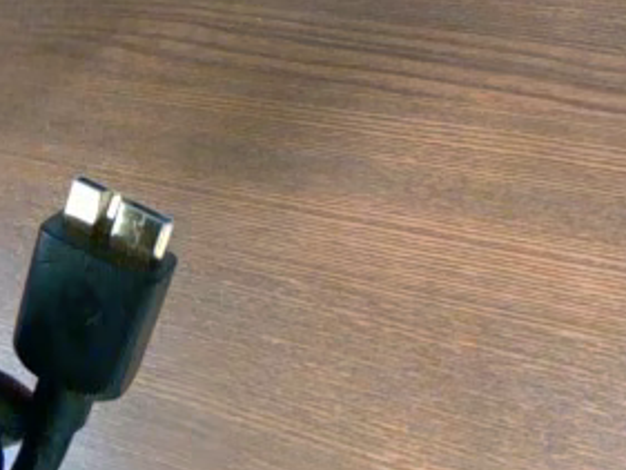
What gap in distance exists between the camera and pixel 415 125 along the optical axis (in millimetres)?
351

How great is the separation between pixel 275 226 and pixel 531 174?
0.127m

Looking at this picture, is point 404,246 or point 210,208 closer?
point 404,246

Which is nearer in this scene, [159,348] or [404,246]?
[404,246]

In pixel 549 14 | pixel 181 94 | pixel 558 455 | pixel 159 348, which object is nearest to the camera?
pixel 558 455

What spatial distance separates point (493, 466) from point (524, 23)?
8.14 inches

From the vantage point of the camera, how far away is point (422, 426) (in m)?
0.325

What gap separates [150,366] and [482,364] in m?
0.163

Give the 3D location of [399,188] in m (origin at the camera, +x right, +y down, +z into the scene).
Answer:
(0.043, -0.023, 0.348)

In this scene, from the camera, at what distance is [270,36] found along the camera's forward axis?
1.269 ft

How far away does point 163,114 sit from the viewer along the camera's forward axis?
39.9 centimetres

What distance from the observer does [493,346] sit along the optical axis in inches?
12.63

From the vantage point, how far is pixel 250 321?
36.0cm

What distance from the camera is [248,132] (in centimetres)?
38.0

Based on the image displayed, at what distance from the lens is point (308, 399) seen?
13.52 inches

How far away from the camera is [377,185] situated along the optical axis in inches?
13.84

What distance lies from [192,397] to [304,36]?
7.56 inches

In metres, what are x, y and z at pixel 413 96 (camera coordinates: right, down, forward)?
(0.050, -0.069, 0.355)

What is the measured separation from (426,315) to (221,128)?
0.482ft

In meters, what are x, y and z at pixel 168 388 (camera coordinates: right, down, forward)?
(-0.070, 0.074, 0.367)

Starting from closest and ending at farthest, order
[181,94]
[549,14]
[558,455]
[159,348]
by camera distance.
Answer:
1. [558,455]
2. [549,14]
3. [159,348]
4. [181,94]

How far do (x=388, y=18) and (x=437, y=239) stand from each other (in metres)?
0.120

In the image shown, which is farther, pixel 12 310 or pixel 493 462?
pixel 12 310
